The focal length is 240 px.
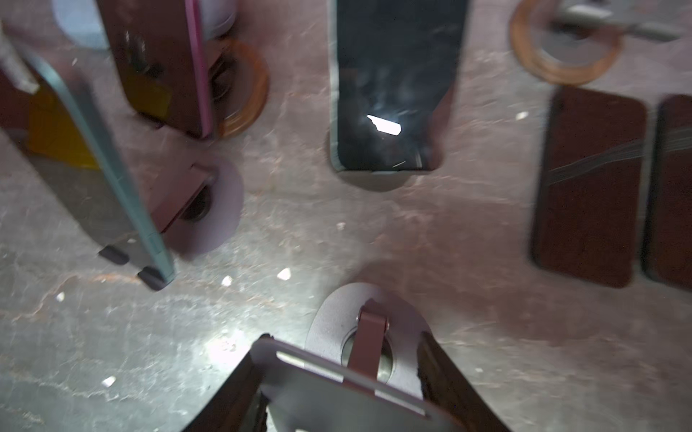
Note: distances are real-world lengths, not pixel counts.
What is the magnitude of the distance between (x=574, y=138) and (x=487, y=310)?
0.498ft

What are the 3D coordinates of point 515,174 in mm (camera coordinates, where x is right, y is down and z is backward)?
(145, -28, -203)

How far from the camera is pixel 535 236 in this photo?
7.63 inches

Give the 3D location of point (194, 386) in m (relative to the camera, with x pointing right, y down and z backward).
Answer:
(-0.116, 0.130, -0.190)

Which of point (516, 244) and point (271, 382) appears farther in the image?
point (516, 244)

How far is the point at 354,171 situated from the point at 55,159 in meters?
0.149

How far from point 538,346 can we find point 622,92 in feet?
0.708

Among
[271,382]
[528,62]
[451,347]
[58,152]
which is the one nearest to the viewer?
[271,382]

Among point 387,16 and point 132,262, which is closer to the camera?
point 387,16

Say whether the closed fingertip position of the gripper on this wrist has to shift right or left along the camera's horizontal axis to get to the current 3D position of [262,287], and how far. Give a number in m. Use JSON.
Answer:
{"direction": "left", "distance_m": 0.064}

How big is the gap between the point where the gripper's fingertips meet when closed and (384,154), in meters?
0.104

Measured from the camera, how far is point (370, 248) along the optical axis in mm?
200

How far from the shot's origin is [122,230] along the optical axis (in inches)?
5.52

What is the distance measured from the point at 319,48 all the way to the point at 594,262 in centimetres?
28.5

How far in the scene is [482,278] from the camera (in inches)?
7.59

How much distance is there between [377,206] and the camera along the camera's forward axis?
0.674ft

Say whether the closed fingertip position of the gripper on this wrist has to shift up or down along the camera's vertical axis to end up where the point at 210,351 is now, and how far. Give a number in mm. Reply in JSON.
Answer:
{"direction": "down", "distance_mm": 55}

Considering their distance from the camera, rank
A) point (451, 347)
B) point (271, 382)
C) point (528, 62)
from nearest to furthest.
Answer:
point (271, 382) < point (451, 347) < point (528, 62)

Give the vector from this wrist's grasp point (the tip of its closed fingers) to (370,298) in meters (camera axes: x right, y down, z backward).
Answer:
(0.020, 0.006, -0.070)

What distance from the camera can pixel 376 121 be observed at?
143 mm

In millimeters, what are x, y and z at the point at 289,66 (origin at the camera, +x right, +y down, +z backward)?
(-49, -126, -230)

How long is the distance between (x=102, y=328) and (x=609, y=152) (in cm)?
43.6

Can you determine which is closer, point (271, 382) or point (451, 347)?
point (271, 382)

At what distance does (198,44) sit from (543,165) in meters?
0.270

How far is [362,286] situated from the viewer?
16.6 centimetres

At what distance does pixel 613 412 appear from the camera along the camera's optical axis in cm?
17.6

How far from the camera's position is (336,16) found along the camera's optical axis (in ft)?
0.404
